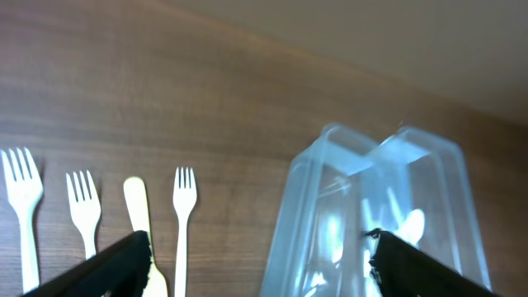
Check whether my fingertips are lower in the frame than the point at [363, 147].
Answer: Yes.
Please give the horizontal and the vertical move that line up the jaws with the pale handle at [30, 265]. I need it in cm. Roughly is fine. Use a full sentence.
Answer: Aligning the claw with the pale handle at [30, 265] in the end effector's frame takes 23 centimeters to the left and 14 centimeters down.
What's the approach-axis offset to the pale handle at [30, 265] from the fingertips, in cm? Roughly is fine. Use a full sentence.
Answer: The forward distance from the fingertips along the gripper's pointing direction to the pale handle at [30, 265] is 11 centimeters.
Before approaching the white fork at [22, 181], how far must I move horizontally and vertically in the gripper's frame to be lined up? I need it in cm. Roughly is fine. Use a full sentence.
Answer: Aligning the claw with the white fork at [22, 181] in gripper coordinates takes 25 centimeters to the left and 8 centimeters down.
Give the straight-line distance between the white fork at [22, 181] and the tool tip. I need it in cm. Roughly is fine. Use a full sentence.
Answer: The distance separating the white fork at [22, 181] from the fingertips is 31 centimeters.
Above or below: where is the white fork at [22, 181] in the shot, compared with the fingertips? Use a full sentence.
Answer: The white fork at [22, 181] appears above the fingertips in the shot.
